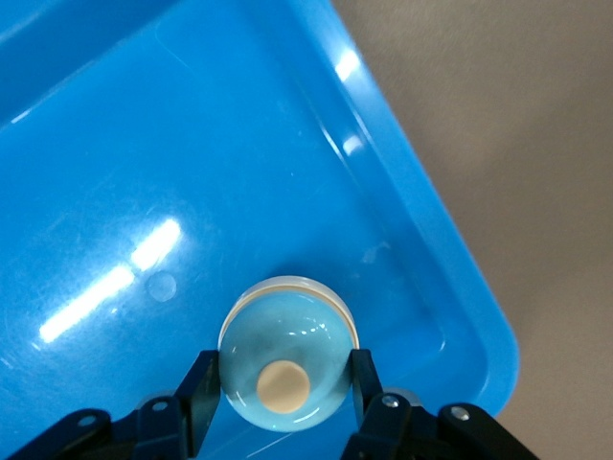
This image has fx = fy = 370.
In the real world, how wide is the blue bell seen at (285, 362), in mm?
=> 54
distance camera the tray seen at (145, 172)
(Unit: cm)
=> 18
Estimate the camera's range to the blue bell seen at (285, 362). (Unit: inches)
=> 5
